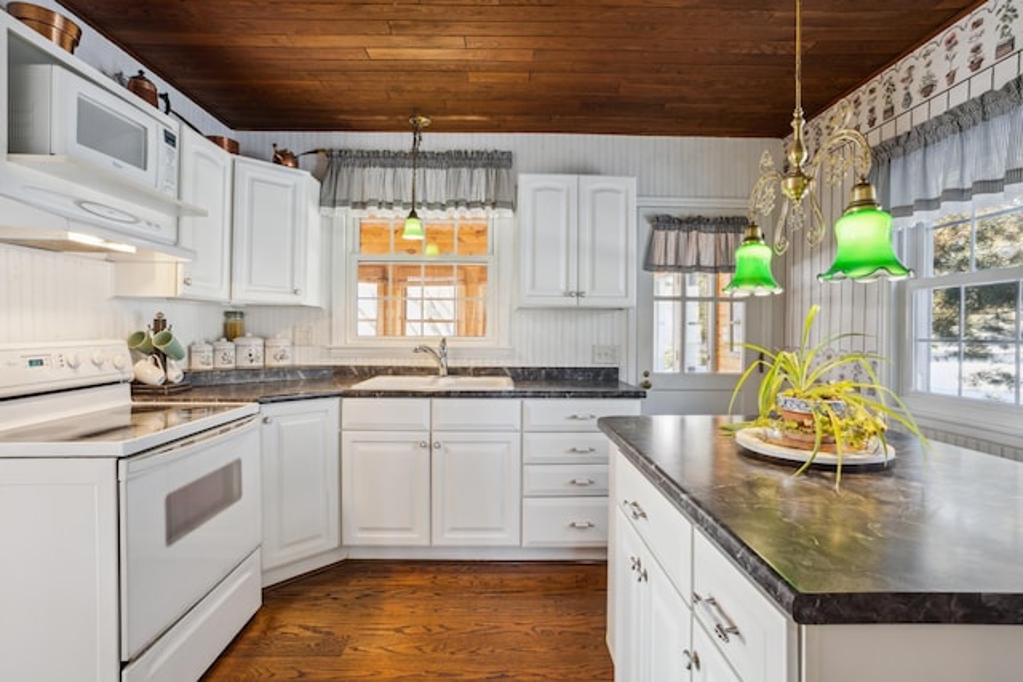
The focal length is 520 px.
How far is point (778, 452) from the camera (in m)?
1.19
